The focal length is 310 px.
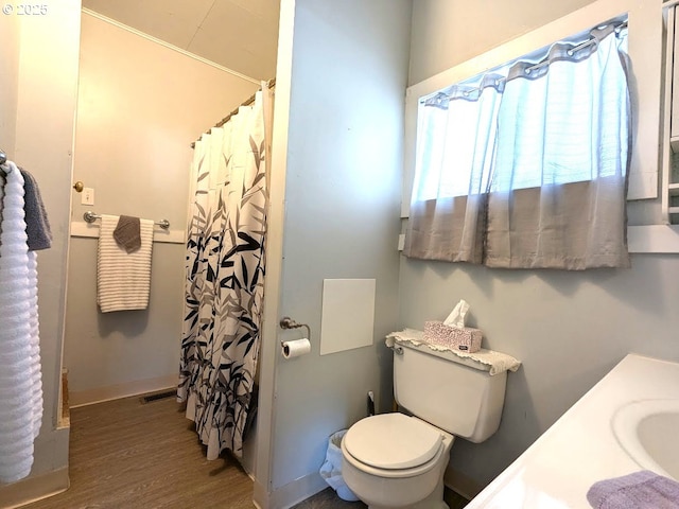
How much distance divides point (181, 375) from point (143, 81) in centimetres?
211

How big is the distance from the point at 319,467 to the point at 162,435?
3.37 feet

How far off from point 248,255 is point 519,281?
48.8 inches

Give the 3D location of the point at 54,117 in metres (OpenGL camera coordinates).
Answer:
(-1.22, 0.59, -1.32)

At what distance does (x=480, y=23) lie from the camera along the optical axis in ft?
4.86

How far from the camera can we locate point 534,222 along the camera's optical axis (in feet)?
4.12

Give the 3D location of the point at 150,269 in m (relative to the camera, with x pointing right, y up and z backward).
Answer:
(-1.40, -0.11, -2.27)

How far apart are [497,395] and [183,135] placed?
2686 mm

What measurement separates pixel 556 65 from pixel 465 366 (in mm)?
1241

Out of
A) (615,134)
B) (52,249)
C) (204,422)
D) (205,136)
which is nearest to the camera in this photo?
(615,134)

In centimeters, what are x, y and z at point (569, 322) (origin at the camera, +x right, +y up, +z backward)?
(88, -26, -118)

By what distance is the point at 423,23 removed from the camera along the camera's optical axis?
1.72m

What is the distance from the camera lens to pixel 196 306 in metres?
2.00

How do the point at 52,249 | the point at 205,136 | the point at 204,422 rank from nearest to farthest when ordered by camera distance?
the point at 52,249 < the point at 204,422 < the point at 205,136

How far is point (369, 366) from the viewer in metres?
1.62

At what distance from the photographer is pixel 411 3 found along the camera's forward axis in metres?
1.78

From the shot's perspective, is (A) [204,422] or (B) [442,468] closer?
(B) [442,468]

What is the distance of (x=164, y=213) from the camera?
2.38 metres

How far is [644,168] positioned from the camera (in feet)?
3.38

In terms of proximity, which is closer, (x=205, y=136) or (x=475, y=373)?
(x=475, y=373)

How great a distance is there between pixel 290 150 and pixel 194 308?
1.29 metres

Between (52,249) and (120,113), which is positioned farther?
(120,113)

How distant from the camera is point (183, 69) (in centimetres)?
241
